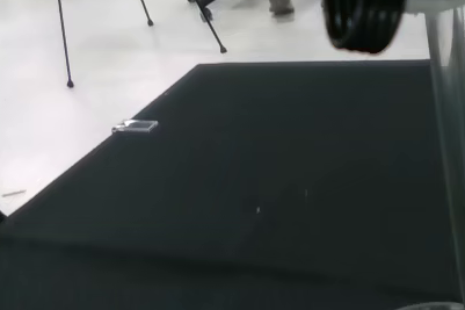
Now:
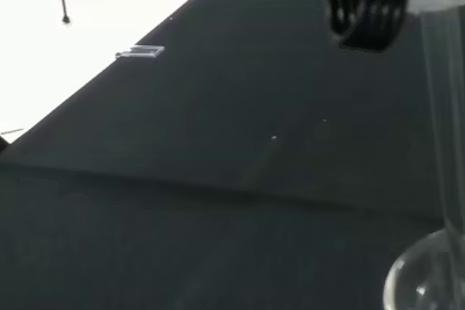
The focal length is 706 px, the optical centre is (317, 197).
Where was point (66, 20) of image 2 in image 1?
[70, 84]
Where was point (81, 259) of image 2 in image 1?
out of view
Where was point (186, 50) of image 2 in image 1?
[178, 124]
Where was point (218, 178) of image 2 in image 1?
[204, 249]
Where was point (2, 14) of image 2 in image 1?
[8, 79]
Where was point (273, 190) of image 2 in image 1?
[255, 262]
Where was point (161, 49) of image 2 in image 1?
[155, 124]
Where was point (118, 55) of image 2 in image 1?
[114, 129]
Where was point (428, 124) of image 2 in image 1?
[403, 197]
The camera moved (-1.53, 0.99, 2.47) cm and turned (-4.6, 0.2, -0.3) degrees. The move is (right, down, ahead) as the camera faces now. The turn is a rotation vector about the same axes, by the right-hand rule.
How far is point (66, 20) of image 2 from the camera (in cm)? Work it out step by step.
Same point in image 1: (70, 84)
Lens distortion: small
Without the rotation = (70, 84) rotated by (4.6, -0.2, 0.3) degrees = (64, 23)
Parallax in y = 23 - 20 = 3 px, too small to triangulate
Depth by eye ≈ 288.1 cm
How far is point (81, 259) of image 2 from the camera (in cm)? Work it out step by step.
Same point in image 1: out of view, so can't triangulate
Depth by eye ≈ 44.4 cm
